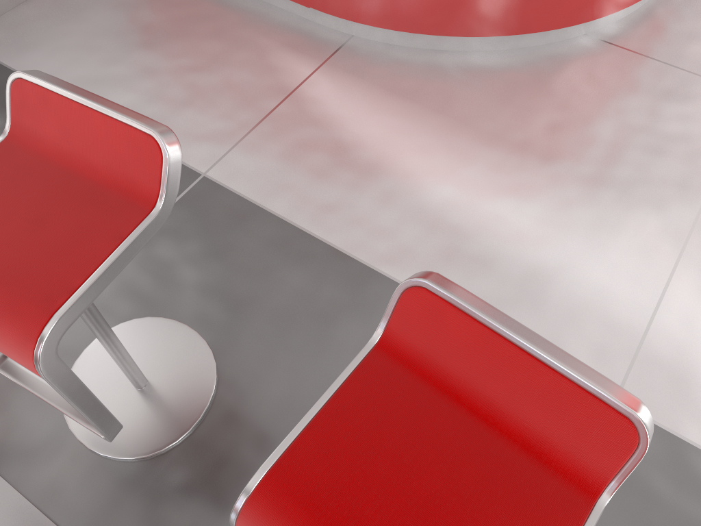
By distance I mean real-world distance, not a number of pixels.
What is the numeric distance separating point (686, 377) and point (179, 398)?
1.42m

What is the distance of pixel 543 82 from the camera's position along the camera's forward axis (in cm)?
241

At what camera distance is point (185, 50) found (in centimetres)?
253

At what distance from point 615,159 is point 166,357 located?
167cm

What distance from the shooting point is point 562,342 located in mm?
1769

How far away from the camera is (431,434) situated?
0.87m

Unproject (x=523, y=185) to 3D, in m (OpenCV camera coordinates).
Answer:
(0.60, -0.27, 2.11)

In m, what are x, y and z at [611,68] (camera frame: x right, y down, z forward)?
(1.06, -0.79, 2.45)

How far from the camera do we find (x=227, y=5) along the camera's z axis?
270cm

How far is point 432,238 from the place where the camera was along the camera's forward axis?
6.50ft

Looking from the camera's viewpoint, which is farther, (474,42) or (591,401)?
(474,42)

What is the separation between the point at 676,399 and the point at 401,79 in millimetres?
1508

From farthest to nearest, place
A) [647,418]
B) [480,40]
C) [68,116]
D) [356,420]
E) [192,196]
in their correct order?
[480,40] > [192,196] > [68,116] > [356,420] > [647,418]

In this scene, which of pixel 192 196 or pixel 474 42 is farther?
pixel 474 42

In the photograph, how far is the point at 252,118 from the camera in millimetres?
2299

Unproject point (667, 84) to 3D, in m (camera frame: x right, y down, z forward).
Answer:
(1.25, -0.70, 2.40)

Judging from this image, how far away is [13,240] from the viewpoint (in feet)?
3.49

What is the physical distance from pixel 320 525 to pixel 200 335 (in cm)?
106

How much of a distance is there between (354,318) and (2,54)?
1914mm

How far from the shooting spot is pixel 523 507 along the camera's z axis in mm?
812

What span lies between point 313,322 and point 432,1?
1.34 meters

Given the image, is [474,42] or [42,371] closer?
[42,371]

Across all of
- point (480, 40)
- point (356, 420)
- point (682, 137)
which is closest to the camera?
point (356, 420)
